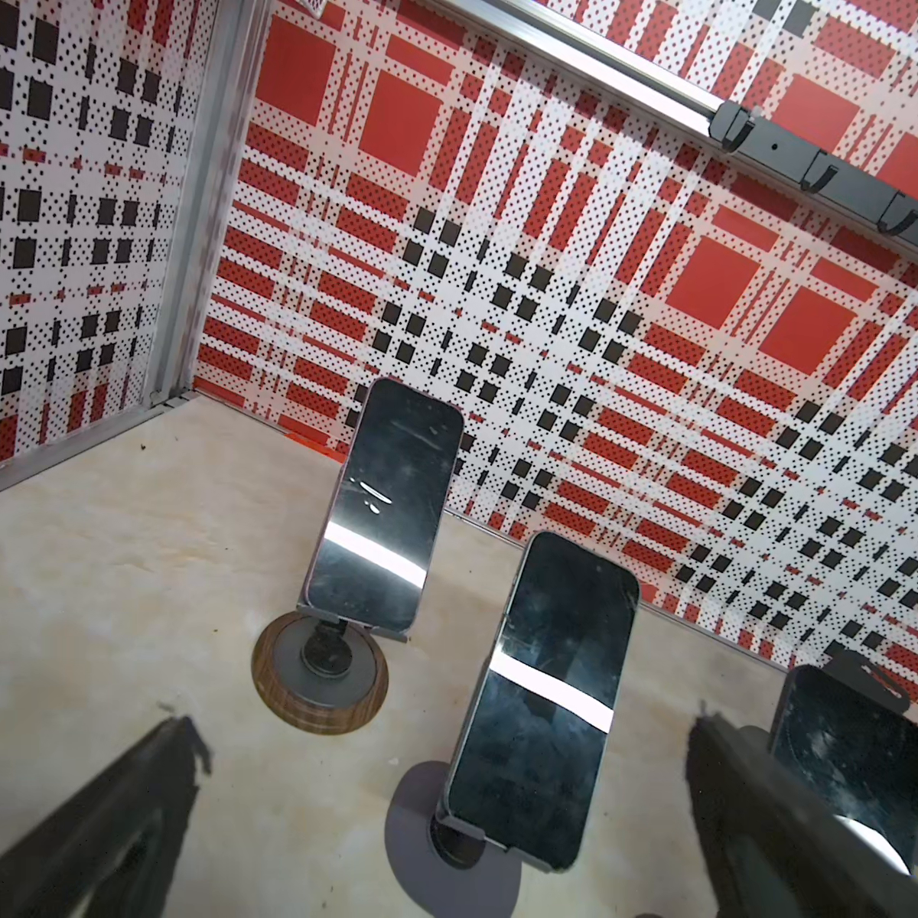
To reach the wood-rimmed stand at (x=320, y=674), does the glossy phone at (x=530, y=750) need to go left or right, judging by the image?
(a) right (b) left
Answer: b
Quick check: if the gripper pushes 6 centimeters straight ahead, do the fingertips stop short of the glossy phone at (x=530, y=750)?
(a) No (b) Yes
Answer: b
